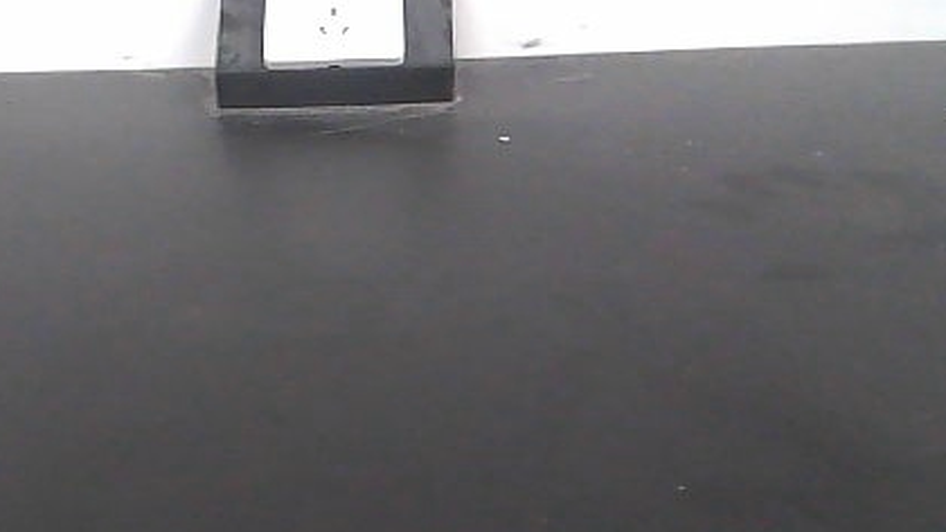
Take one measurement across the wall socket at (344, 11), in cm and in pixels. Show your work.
True size ≈ 8.8 cm
Edges: (263, 13), (403, 10)
Apparent size = √((403 - 263)² + (13 - 10)²) = 140 px
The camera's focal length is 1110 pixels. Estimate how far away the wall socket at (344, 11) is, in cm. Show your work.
Depth = focal length × true size / apparent size = 1110 × 8.8 / 140 = 69.8 cm
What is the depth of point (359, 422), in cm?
40.6
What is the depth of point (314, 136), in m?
0.66
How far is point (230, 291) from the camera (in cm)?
50.2
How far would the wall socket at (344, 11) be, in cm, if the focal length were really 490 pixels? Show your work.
Depth = focal length × true size / apparent size = 490 × 8.8 / 140 = 30.8 cm
